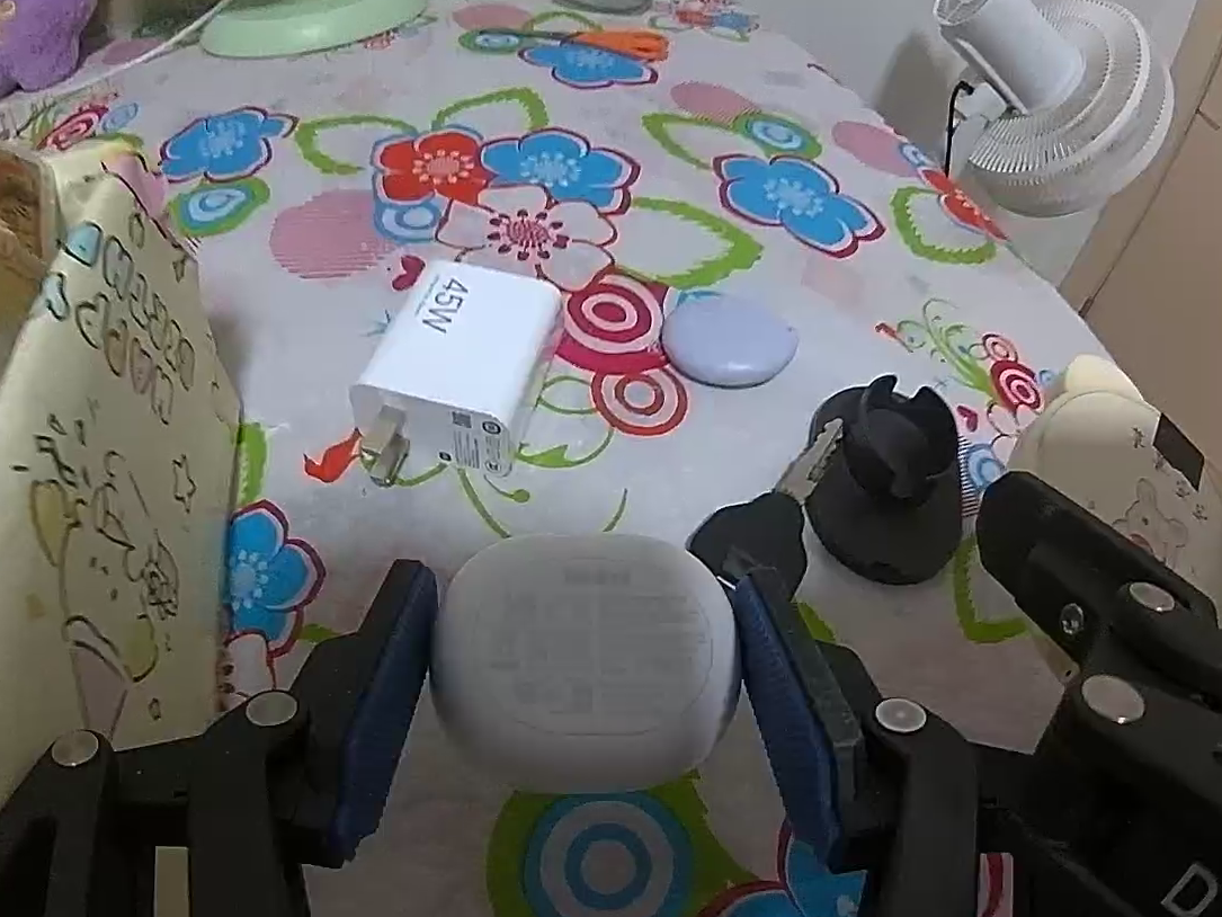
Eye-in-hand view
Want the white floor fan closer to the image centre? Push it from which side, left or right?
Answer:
Right.
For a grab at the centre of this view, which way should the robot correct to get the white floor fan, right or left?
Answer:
Right.
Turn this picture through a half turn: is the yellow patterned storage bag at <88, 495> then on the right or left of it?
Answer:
Right.
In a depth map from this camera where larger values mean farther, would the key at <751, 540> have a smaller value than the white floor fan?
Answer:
Yes.
